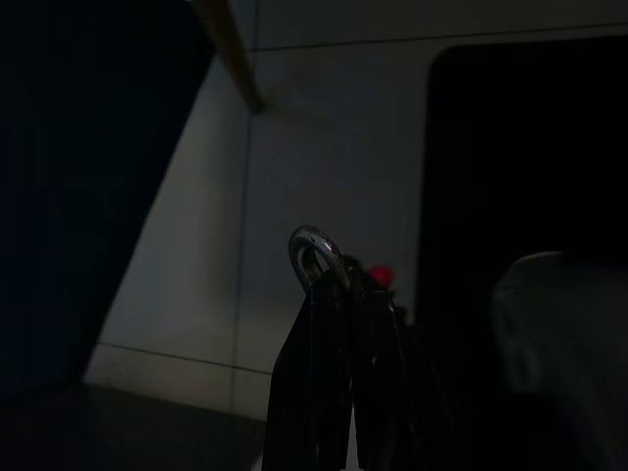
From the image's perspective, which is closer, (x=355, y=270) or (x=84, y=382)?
(x=355, y=270)

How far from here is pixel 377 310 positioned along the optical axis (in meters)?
0.081

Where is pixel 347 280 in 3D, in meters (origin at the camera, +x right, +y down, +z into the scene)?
(0.007, 0.011, 0.094)

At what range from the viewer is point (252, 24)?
68.4cm

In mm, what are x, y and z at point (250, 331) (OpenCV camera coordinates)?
(-120, 165, 665)

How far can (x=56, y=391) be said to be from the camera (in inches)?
28.27

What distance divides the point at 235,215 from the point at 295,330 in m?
0.618

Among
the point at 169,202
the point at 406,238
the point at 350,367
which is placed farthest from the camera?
the point at 169,202

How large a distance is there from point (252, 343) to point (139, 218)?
31.7 cm

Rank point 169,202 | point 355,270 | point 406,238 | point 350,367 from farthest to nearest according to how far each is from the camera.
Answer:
point 169,202 → point 406,238 → point 355,270 → point 350,367

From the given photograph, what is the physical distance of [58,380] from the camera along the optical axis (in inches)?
30.24

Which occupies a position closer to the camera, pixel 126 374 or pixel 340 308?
pixel 340 308

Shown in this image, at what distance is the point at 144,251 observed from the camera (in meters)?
0.722

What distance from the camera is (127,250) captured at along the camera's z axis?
730mm

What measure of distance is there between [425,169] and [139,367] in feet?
2.075

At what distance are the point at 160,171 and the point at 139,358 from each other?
0.357m

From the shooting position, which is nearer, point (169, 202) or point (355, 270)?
point (355, 270)

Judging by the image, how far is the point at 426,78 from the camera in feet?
2.017

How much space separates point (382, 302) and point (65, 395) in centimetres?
83.2

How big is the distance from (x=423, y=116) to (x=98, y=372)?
30.29 inches

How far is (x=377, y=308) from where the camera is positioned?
3.22 inches

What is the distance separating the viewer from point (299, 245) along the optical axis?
4.36 inches

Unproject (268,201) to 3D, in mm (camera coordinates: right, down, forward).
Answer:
(-89, -57, 666)
